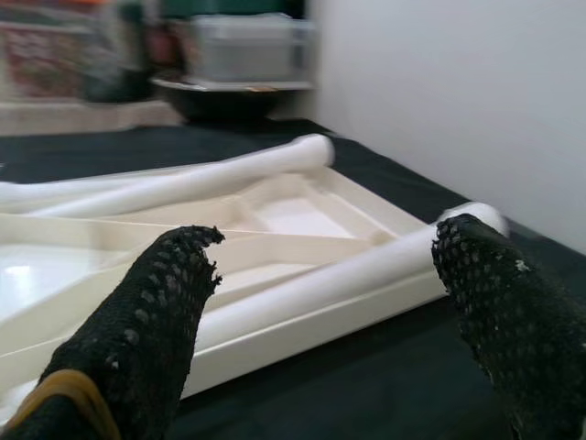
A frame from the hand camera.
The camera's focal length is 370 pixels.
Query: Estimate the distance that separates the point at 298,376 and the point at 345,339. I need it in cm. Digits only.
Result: 5.0
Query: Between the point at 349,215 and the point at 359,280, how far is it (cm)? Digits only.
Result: 17.2
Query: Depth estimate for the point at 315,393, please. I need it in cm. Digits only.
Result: 23.8
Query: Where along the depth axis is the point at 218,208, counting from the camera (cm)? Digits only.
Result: 41.7
